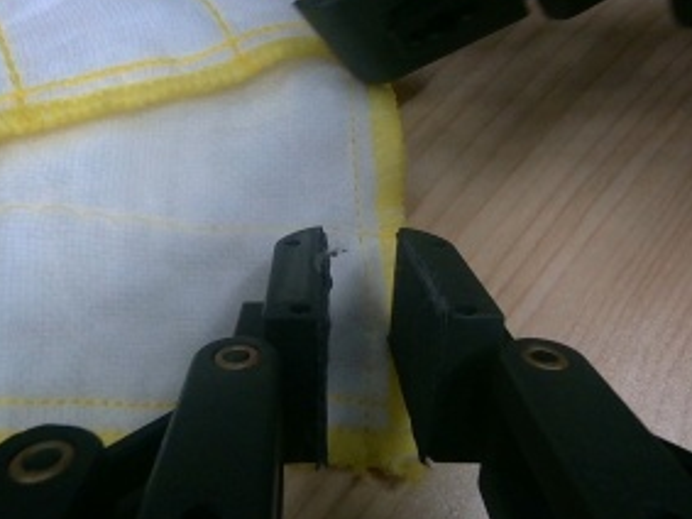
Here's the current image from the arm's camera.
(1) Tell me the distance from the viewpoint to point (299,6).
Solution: approximately 10.8 cm
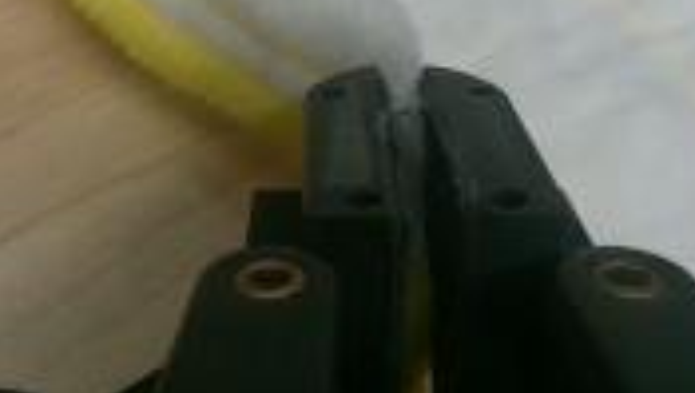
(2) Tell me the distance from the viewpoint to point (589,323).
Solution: approximately 6.7 cm
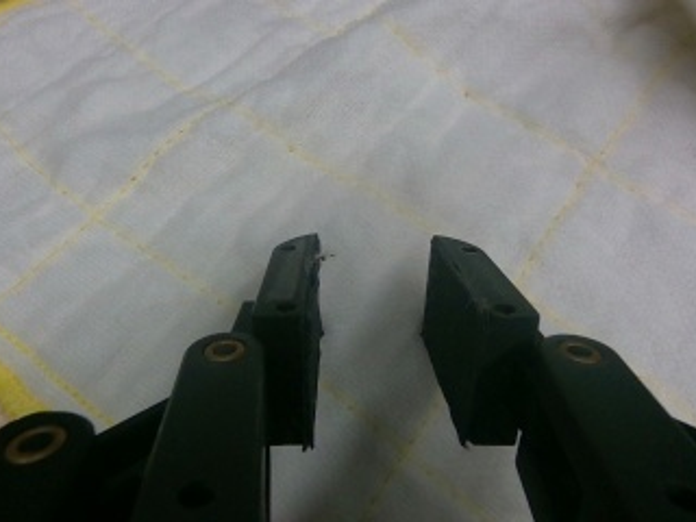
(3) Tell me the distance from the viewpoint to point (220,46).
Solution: approximately 15.2 cm
